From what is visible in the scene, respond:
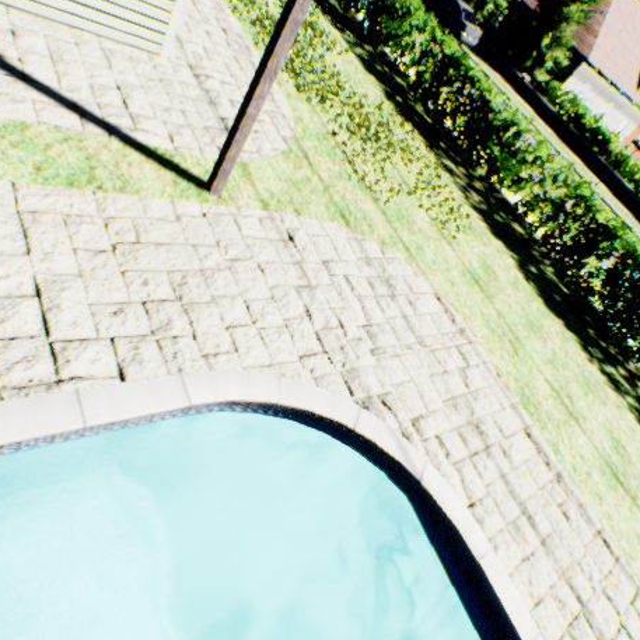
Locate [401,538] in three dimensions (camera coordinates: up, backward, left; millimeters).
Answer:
(-2628, -5307, -980)

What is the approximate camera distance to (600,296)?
1031 centimetres

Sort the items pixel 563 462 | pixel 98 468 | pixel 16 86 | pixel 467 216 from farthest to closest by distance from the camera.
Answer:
1. pixel 467 216
2. pixel 563 462
3. pixel 16 86
4. pixel 98 468

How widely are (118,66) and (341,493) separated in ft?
22.1

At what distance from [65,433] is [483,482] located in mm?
4502

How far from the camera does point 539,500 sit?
5681 millimetres

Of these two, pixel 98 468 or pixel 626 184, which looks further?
pixel 626 184

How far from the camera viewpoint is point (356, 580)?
6.01 m

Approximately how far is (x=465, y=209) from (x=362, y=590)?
27.6 ft

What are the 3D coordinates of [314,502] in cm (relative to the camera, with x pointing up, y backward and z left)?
(-245, -596, 7)

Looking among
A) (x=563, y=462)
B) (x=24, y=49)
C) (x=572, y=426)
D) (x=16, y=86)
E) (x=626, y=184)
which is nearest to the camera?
(x=16, y=86)

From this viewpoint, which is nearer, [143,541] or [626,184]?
[143,541]

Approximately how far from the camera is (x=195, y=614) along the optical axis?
5573 millimetres

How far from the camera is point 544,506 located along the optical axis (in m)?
5.66

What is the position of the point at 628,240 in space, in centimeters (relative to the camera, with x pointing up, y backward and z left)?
(180, -1009, -700)

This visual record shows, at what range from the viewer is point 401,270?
735cm

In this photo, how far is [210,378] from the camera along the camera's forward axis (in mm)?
4200

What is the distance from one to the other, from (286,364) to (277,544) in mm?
3462

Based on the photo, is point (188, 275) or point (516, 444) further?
point (516, 444)

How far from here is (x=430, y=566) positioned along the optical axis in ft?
16.6

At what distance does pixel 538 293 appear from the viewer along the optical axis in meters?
9.97

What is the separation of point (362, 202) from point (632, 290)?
6455 millimetres

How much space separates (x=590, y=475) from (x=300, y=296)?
518 centimetres
